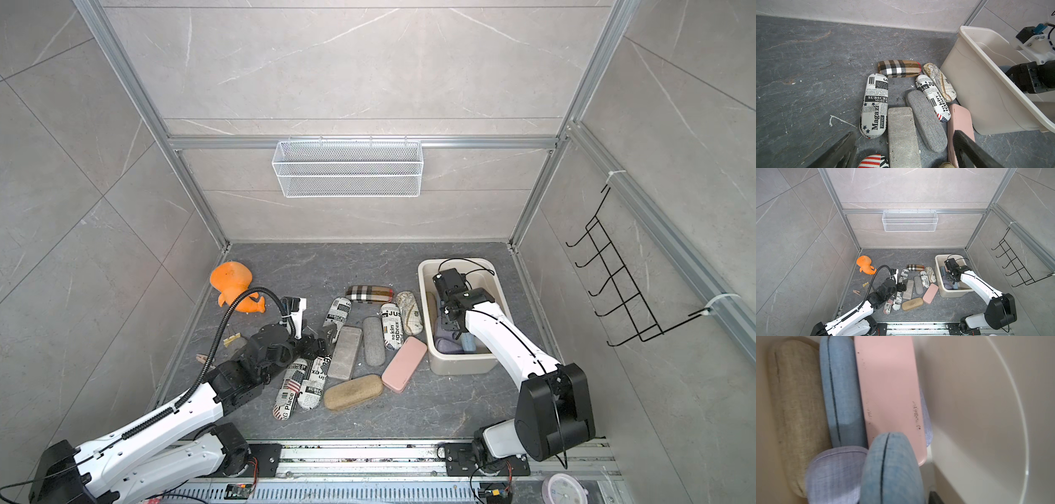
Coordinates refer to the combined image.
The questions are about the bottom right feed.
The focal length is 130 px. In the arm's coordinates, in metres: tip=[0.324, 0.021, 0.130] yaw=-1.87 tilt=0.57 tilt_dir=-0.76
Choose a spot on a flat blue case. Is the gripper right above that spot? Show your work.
Flat blue case: pixel (841, 388)
Where the gripper would land: (903, 496)
Gap right in the picture ≈ -0.054 m
Gap up in the picture ≈ 0.086 m
Picture right, in the arm's axes = (cos(yaw), sin(yaw)) = (cos(-1.87), sin(-1.87)) = (-0.295, -0.956)
Picture up, in the arm's axes = (-sin(yaw), cos(yaw)) = (0.956, -0.295)
Move = gap right × picture right + gap up × picture up = -0.054 × (-0.295, -0.956) + 0.086 × (0.956, -0.295) = (0.098, 0.026) m
Target = tip + move = (0.324, 0.021) + (0.098, 0.026) = (0.422, 0.047) m
Distance to move = √(0.098² + 0.026²) = 0.101 m
Lined up (within 0.02 m)? 0.101 ≥ 0.02, so no
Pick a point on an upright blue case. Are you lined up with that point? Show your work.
Upright blue case: pixel (892, 487)
Where the gripper would land: (903, 496)
Gap right in the picture ≈ -0.014 m
Gap up in the picture ≈ 0.020 m
Picture right, in the arm's axes = (cos(yaw), sin(yaw)) = (cos(-1.87), sin(-1.87)) = (-0.295, -0.956)
Picture up, in the arm's axes = (-sin(yaw), cos(yaw)) = (0.956, -0.295)
Move = gap right × picture right + gap up × picture up = -0.014 × (-0.295, -0.956) + 0.020 × (0.956, -0.295) = (0.023, 0.007) m
Target = tip + move = (0.324, 0.021) + (0.023, 0.007) = (0.347, 0.028) m
Distance to move = √(0.023² + 0.007²) = 0.024 m
Lined up (within 0.02 m)? 0.024 ≥ 0.02, so no
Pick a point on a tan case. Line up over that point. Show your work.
Tan case: pixel (797, 412)
Where the gripper would land: (903, 496)
Gap right in the picture ≈ -0.091 m
Gap up in the picture ≈ 0.061 m
Picture right, in the arm's axes = (cos(yaw), sin(yaw)) = (cos(-1.87), sin(-1.87)) = (-0.295, -0.956)
Picture up, in the arm's axes = (-sin(yaw), cos(yaw)) = (0.956, -0.295)
Move = gap right × picture right + gap up × picture up = -0.091 × (-0.295, -0.956) + 0.061 × (0.956, -0.295) = (0.085, 0.069) m
Target = tip + move = (0.324, 0.021) + (0.085, 0.069) = (0.409, 0.090) m
Distance to move = √(0.085² + 0.069²) = 0.109 m
Lined up before the move (within 0.02 m)? 0.109 ≥ 0.02, so no
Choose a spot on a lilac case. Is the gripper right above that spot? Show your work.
Lilac case: pixel (832, 483)
Where the gripper would land: (903, 496)
Gap right in the picture ≈ -0.054 m
Gap up in the picture ≈ 0.004 m
Picture right, in the arm's axes = (cos(yaw), sin(yaw)) = (cos(-1.87), sin(-1.87)) = (-0.295, -0.956)
Picture up, in the arm's axes = (-sin(yaw), cos(yaw)) = (0.956, -0.295)
Move = gap right × picture right + gap up × picture up = -0.054 × (-0.295, -0.956) + 0.004 × (0.956, -0.295) = (0.020, 0.050) m
Target = tip + move = (0.324, 0.021) + (0.020, 0.050) = (0.344, 0.071) m
Distance to move = √(0.020² + 0.050²) = 0.054 m
Lined up (within 0.02 m)? 0.054 ≥ 0.02, so no
